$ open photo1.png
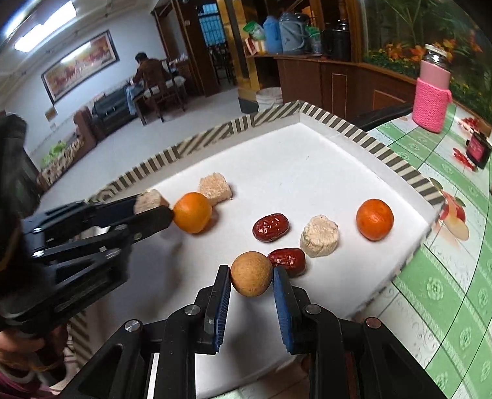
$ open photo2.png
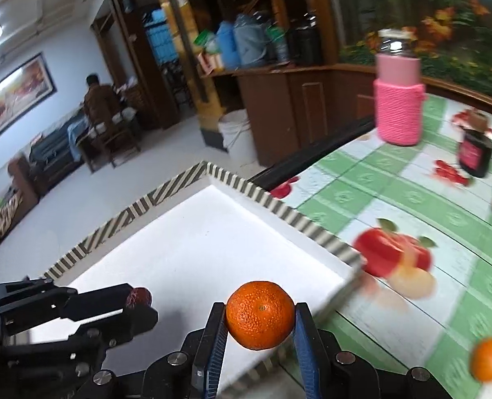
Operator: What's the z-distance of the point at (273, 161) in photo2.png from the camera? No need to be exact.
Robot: 173 centimetres
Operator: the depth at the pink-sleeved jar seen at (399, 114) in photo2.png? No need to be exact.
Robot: 31 centimetres
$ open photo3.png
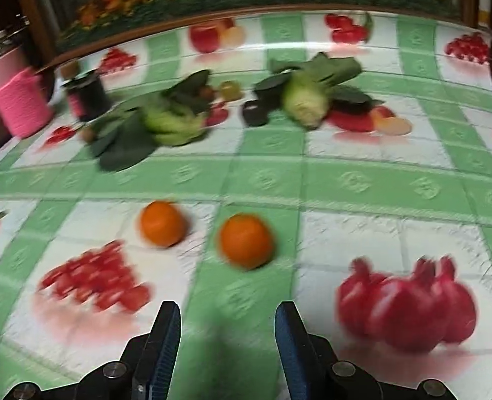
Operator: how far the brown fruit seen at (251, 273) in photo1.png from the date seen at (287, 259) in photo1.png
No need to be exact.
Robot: 3 centimetres
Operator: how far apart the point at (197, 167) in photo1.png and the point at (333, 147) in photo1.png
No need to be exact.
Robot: 17 centimetres
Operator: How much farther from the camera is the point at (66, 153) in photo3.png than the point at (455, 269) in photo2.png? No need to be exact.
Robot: 16 centimetres
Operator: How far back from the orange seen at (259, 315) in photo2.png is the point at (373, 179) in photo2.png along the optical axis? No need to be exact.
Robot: 19 centimetres
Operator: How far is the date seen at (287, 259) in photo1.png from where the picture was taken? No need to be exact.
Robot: 13 centimetres
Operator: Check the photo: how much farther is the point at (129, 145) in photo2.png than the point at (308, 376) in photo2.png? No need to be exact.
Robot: 306 centimetres
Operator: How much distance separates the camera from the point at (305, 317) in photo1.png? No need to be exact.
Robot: 7 centimetres
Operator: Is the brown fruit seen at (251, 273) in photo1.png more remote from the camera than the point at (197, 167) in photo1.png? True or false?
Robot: false
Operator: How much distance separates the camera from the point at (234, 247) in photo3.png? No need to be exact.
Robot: 16 centimetres
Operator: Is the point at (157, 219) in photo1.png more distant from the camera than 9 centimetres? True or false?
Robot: true
